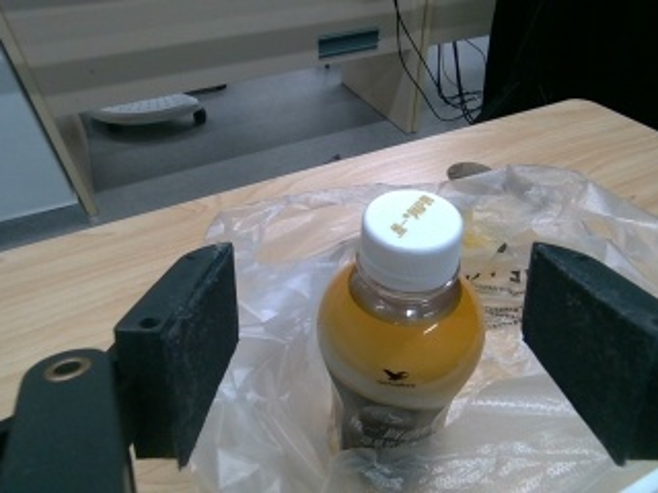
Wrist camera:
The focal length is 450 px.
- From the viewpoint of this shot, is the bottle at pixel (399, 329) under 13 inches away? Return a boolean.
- true
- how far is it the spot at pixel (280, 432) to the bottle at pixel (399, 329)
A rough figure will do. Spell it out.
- three inches
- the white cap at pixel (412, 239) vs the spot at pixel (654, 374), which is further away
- the white cap at pixel (412, 239)
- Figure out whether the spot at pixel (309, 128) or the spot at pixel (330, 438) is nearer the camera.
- the spot at pixel (330, 438)
